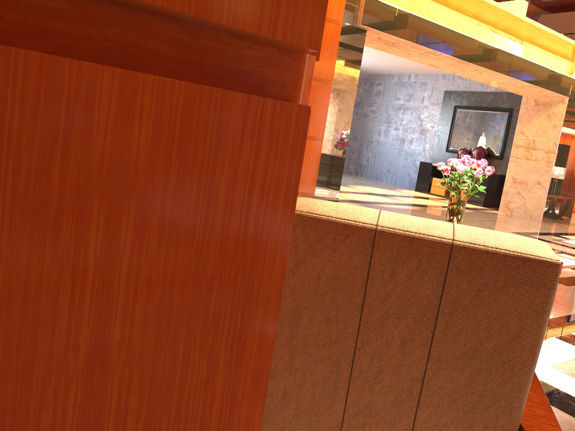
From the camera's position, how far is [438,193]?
13492mm

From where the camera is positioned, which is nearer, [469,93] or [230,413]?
[230,413]

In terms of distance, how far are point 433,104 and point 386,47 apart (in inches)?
274

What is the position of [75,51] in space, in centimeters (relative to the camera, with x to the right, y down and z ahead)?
(-15, -10, 36)

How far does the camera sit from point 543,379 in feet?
8.77

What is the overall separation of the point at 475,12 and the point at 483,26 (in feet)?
1.16

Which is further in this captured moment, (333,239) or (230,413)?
(333,239)

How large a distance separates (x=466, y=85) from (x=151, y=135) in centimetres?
1477

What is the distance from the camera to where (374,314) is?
39.8 inches

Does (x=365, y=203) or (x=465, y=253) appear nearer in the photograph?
(x=465, y=253)

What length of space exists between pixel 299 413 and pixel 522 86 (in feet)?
34.4

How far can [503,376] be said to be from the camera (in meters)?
0.97

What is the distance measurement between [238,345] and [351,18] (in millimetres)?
7101

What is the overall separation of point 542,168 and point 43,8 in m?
12.1

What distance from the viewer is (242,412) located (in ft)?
1.58

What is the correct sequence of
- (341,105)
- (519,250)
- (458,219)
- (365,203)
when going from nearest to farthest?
(519,250) < (458,219) < (341,105) < (365,203)

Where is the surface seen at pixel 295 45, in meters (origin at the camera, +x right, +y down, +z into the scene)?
(0.01, -0.13, 0.44)

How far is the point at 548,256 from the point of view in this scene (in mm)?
913

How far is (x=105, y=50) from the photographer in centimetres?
37

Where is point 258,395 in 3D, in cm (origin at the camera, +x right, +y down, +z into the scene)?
(-3, 20, 49)

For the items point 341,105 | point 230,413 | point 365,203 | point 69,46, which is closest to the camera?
point 69,46

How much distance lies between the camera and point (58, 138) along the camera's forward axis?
0.34 metres

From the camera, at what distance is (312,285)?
1032 mm
